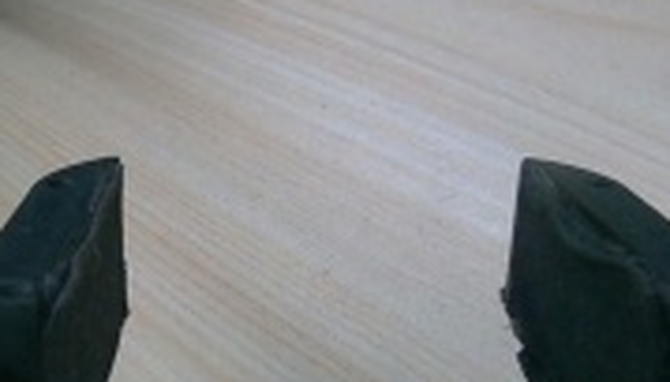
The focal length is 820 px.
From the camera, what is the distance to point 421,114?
0.644ft

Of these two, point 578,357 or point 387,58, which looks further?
point 387,58

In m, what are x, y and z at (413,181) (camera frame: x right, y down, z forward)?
(0.017, -0.002, 0.185)

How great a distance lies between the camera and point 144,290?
182 mm

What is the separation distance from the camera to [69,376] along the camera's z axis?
76 millimetres

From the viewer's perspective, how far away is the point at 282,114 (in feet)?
0.67

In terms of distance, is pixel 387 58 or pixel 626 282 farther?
pixel 387 58

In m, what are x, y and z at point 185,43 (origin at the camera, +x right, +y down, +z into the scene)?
(-0.043, -0.042, 0.228)

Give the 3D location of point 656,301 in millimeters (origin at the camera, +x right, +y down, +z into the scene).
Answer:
(27, 9, 74)

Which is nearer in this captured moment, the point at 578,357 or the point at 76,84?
the point at 578,357

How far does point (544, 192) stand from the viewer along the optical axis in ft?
0.31

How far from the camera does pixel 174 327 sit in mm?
175

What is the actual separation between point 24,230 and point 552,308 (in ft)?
0.19

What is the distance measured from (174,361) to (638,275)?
116 mm

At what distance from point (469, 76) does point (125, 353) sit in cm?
10.3

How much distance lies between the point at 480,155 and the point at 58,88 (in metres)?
0.12

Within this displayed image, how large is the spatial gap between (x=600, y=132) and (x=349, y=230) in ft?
0.19

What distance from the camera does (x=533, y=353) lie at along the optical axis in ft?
0.33

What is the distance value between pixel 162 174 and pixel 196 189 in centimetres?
1.1

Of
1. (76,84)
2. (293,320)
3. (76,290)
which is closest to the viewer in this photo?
(76,290)

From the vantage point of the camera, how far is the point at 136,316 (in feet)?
0.59

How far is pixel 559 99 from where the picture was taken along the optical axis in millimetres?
191

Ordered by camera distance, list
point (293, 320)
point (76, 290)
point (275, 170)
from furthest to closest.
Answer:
point (275, 170)
point (293, 320)
point (76, 290)
